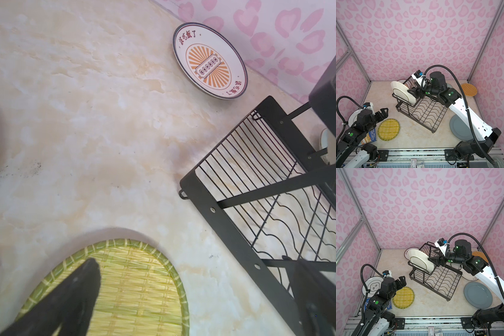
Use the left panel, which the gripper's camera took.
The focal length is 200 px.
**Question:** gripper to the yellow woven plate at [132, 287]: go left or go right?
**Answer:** left

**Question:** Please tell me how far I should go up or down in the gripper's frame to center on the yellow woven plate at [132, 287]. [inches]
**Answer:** down 6.1

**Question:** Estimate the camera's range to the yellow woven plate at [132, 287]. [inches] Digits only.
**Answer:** 9.6

